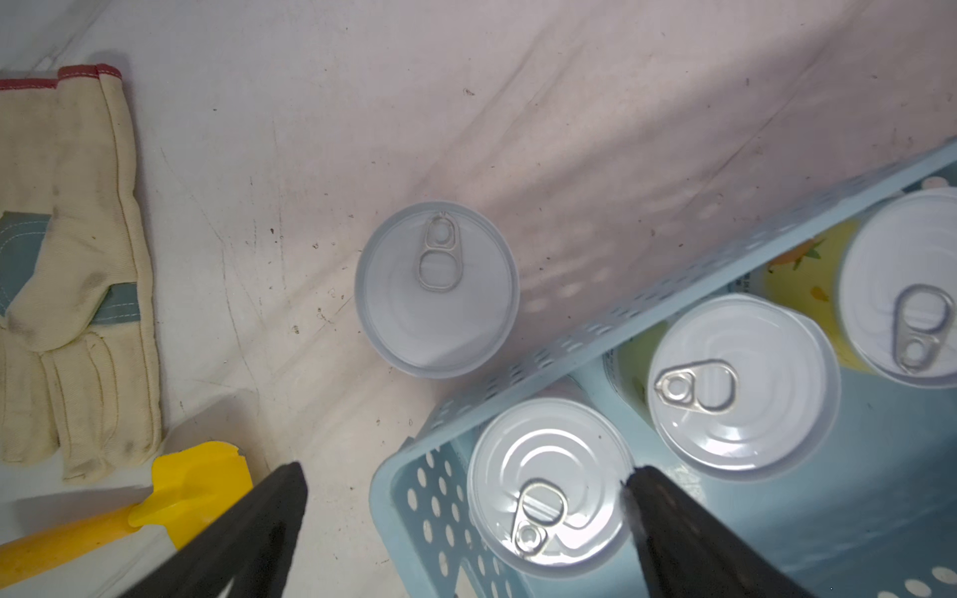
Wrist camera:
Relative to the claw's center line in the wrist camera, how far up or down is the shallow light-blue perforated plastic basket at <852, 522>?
It's 4.4 inches down.
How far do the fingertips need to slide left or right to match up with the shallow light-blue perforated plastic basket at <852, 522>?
Just about 8.9 inches right.
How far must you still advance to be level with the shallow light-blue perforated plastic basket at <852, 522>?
2.2 inches more.
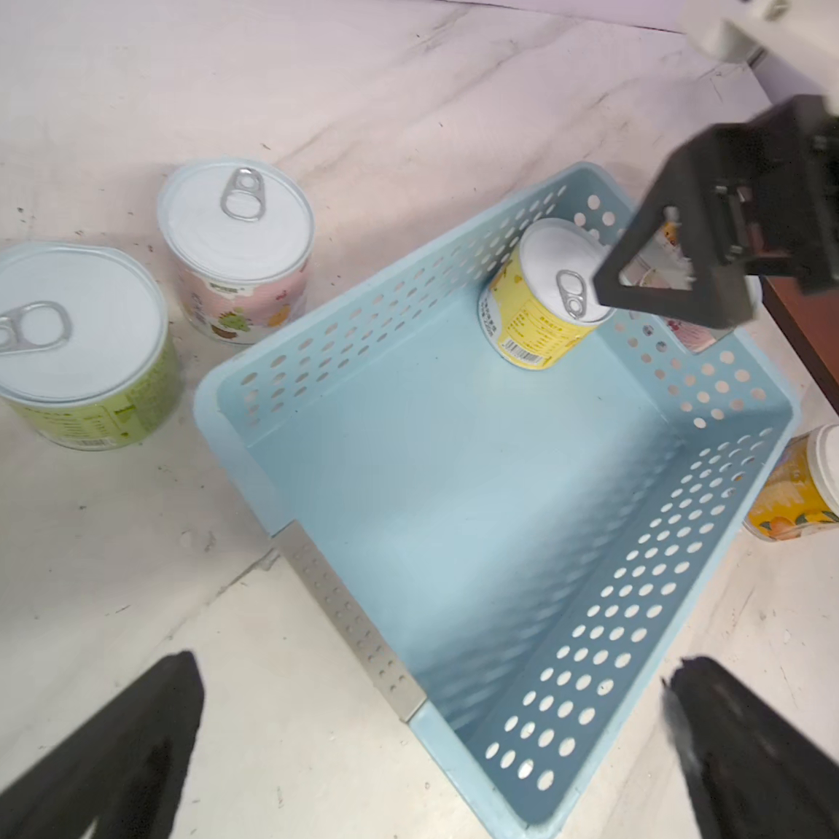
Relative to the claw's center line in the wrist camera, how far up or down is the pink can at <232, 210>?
It's 2.3 inches up.
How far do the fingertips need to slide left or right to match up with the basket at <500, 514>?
Just about 1.4 inches right.
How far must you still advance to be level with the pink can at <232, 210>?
8.2 inches more.
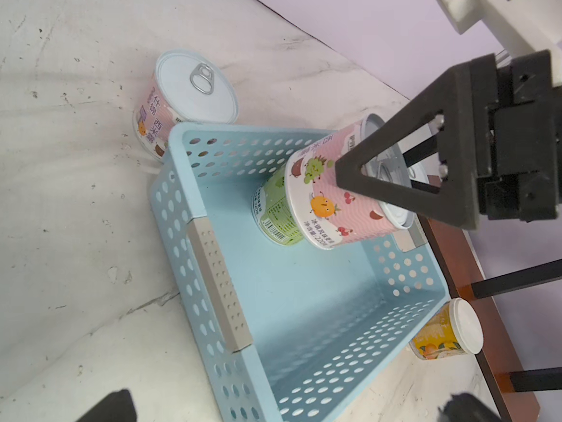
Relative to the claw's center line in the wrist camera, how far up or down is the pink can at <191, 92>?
It's 2.4 inches up.
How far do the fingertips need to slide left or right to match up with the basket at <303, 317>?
Just about 0.4 inches right.
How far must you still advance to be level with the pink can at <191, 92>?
8.9 inches more.
